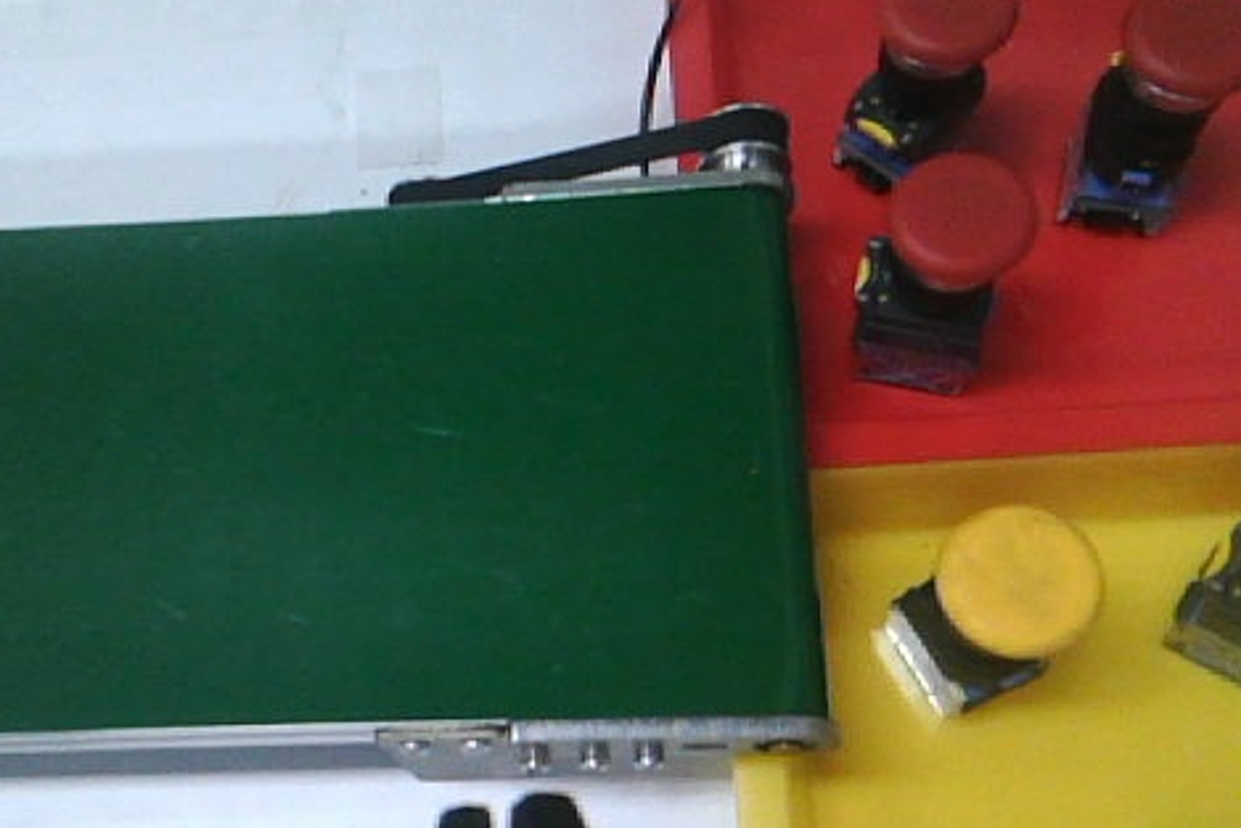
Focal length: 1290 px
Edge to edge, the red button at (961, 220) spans 0.036 m.
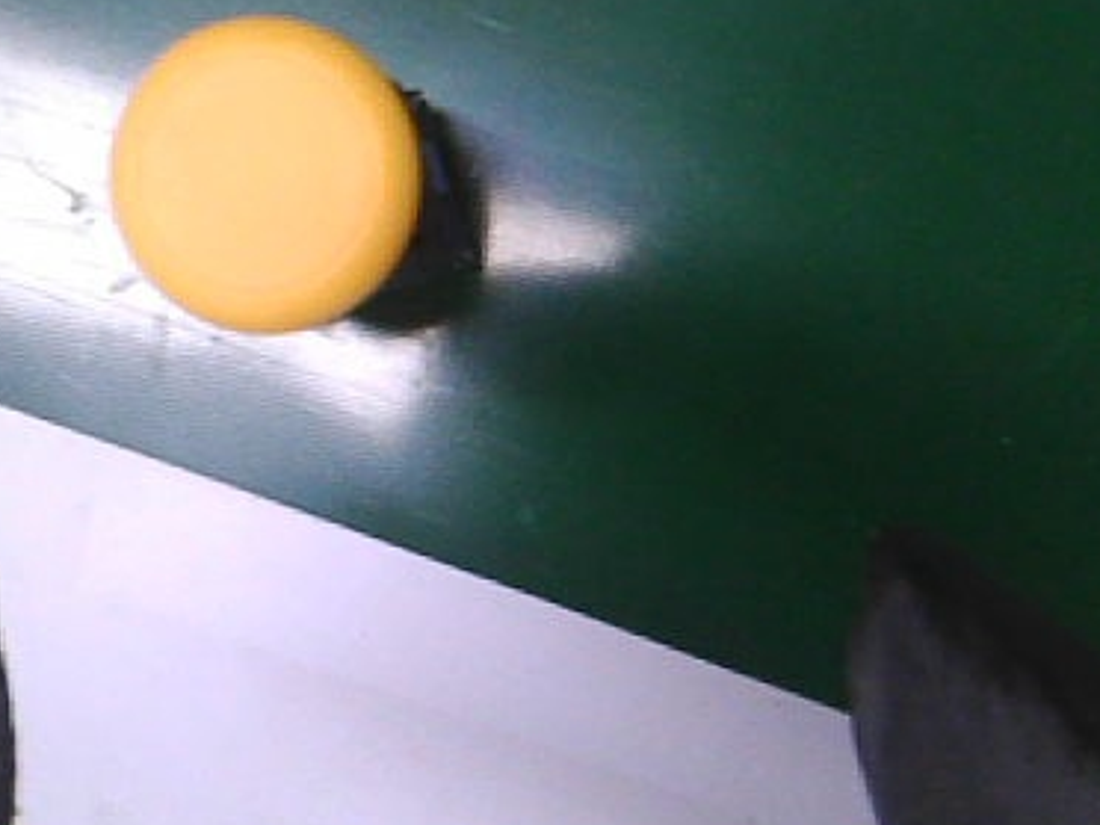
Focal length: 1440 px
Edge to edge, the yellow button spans 0.028 m.
